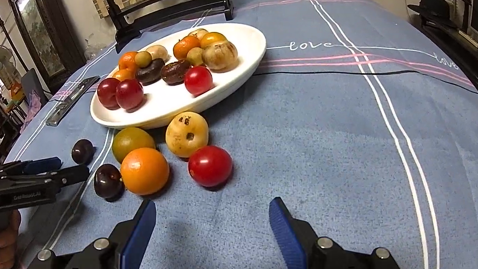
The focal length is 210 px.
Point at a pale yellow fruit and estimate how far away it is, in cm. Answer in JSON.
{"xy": [186, 133], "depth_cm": 16.6}
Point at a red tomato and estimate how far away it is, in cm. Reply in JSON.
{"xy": [209, 165], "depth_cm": 14.3}
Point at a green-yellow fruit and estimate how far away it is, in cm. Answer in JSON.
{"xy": [132, 141], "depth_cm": 17.6}
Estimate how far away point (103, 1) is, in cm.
101.4
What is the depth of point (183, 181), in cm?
16.7
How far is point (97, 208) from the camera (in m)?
0.173
